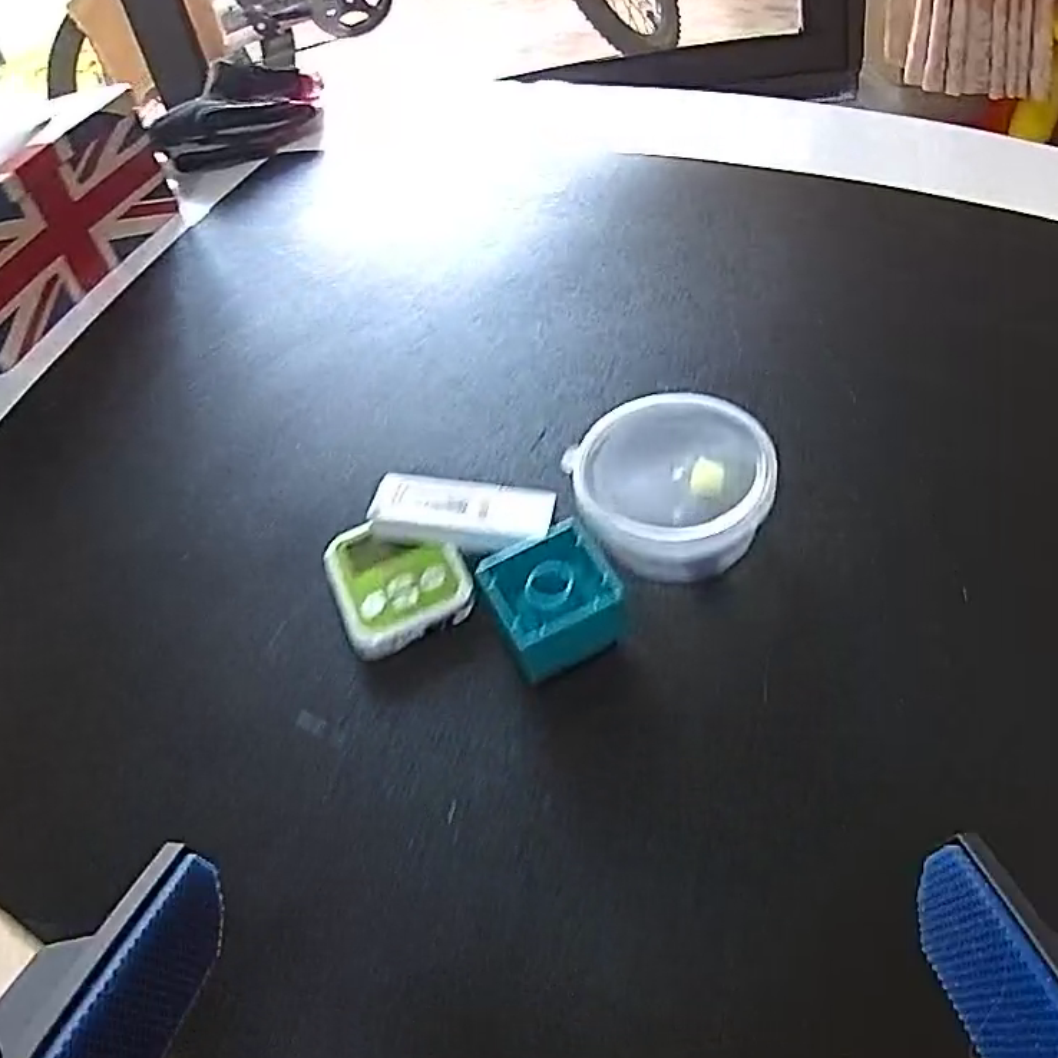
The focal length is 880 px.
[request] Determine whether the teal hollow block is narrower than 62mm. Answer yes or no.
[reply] yes
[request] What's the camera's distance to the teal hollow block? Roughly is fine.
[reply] Somewhere near 239mm.
